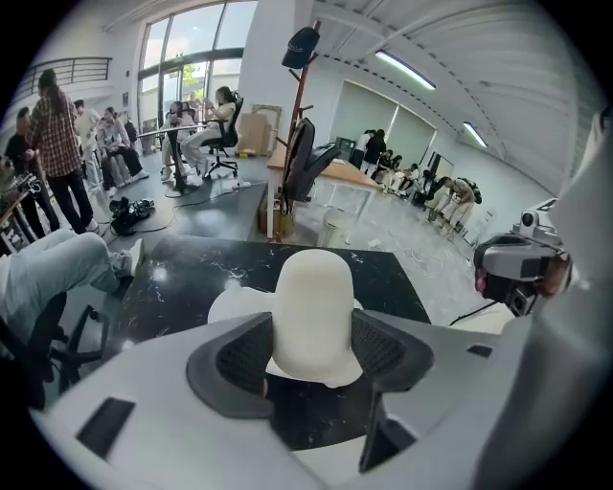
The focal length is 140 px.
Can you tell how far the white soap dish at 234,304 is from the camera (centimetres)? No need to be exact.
About 12 cm.
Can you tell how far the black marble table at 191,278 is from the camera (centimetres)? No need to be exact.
About 18 cm.
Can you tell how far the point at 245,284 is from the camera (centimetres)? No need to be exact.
About 20 cm.
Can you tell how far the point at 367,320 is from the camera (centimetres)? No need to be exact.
About 8 cm.
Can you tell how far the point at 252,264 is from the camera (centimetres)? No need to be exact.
About 22 cm.
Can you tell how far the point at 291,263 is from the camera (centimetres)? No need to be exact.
About 10 cm.
